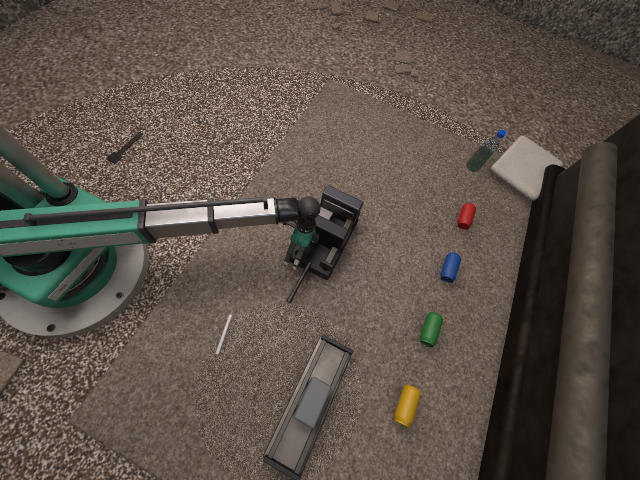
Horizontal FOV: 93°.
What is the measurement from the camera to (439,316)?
1139mm

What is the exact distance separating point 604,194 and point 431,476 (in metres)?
1.098

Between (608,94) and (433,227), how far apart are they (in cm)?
174.6

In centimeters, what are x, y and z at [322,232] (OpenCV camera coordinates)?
(0.9, -2.7, 112.3)

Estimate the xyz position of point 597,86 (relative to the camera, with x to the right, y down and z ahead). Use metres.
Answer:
(1.828, -1.011, 2.017)

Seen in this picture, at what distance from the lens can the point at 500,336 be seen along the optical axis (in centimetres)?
119.4

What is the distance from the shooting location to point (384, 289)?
122.3 centimetres

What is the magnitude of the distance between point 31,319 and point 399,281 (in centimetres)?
130.0

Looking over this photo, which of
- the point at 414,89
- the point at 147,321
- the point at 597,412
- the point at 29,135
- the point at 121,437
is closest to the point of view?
the point at 597,412

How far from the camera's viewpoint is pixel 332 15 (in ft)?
6.631

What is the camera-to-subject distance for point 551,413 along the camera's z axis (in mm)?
884

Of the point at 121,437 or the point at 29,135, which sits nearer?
the point at 121,437

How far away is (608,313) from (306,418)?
2.974 ft

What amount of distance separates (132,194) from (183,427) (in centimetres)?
92.7

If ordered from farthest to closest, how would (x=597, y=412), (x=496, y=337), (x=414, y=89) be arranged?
(x=414, y=89) > (x=496, y=337) > (x=597, y=412)

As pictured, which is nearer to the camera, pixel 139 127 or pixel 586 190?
pixel 586 190

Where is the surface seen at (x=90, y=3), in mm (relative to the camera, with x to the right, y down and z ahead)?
(-1346, -1387, 1796)

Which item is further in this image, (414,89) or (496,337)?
(414,89)

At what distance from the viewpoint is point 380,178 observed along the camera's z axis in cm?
146.0

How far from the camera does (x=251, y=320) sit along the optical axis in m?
1.114

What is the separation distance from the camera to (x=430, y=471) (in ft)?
3.207

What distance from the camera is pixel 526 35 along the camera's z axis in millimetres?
2186

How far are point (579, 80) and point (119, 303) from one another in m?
2.891
